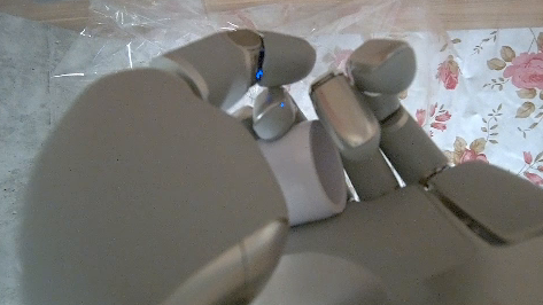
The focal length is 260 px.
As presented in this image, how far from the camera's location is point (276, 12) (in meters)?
0.397

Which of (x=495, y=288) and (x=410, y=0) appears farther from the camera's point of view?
(x=410, y=0)

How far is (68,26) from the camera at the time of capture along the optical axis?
2.303ft

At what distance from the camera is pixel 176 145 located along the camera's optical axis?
0.171 feet

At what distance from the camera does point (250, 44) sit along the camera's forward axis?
85 mm

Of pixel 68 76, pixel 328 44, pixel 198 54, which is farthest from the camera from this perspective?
pixel 68 76

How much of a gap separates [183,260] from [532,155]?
0.494 meters

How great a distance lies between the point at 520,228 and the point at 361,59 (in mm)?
59

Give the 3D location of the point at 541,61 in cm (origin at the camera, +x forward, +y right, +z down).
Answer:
(31.4, 38.6, -12.0)

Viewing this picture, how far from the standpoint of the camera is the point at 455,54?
1.220 ft

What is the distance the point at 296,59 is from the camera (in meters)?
0.098

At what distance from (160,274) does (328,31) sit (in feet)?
1.641

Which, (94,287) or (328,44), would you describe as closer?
(94,287)

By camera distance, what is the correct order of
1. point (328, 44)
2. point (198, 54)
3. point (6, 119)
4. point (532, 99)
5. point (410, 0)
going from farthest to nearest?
point (6, 119) → point (328, 44) → point (532, 99) → point (410, 0) → point (198, 54)

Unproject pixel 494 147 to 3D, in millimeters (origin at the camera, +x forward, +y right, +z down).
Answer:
(358, 348, -7)

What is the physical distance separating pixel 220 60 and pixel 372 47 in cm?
5.0

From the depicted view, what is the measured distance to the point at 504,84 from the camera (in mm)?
341

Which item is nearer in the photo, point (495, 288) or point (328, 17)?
point (495, 288)

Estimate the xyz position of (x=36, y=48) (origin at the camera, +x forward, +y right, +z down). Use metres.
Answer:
(0.698, -0.573, -0.238)

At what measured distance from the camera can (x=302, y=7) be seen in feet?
1.205

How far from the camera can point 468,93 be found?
368 mm

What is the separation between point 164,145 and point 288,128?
5.7cm

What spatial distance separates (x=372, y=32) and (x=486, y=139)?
0.814ft
